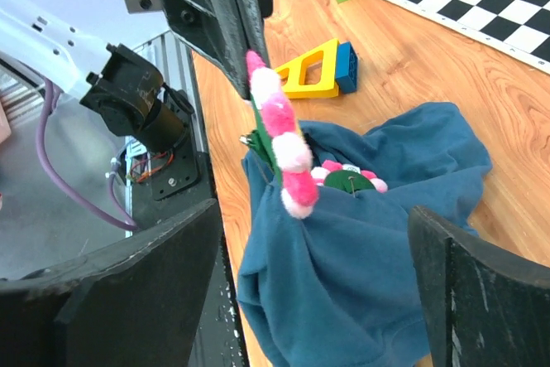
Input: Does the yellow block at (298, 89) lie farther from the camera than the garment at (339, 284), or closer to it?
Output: farther
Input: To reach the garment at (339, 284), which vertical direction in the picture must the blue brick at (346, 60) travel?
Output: down
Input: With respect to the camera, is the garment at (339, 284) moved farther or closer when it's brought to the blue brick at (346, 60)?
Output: farther
